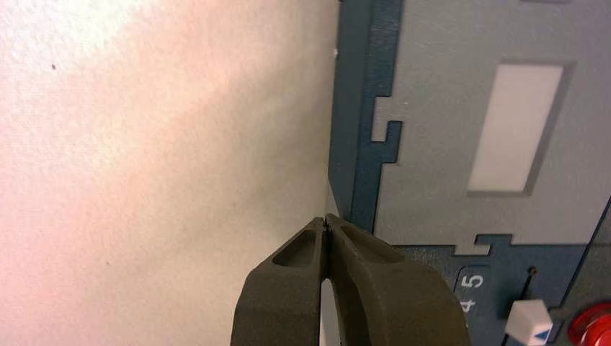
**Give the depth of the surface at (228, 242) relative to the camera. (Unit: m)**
approximately 0.231 m

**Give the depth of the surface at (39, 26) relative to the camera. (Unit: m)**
approximately 0.170 m

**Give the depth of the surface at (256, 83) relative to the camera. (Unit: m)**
approximately 0.188 m

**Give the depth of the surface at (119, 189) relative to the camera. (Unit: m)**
approximately 0.210 m

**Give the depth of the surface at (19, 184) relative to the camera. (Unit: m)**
approximately 0.205 m

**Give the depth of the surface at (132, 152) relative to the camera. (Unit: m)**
approximately 0.201 m

